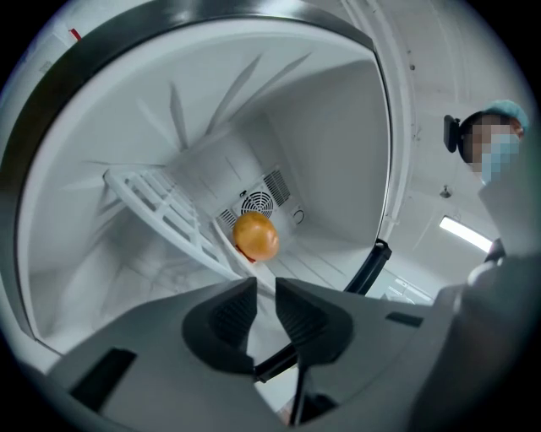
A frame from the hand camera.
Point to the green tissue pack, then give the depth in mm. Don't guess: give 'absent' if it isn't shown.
absent
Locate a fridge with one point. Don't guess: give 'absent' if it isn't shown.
<339, 152>
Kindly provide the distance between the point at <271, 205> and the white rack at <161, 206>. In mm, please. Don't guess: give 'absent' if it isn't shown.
249mm
